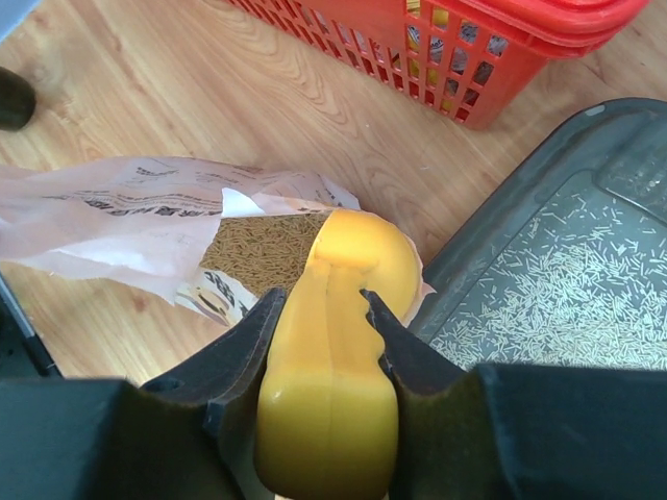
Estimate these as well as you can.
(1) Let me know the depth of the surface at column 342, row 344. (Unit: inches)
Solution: ~3.6 in
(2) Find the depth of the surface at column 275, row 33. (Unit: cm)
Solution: ~42.8 cm
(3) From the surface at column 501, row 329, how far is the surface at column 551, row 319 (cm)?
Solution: ~3.9 cm
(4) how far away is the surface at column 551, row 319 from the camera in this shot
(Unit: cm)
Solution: ~36.2 cm
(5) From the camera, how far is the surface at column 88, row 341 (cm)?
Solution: ~44.7 cm
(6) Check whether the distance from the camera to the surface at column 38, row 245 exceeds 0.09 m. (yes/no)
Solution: yes
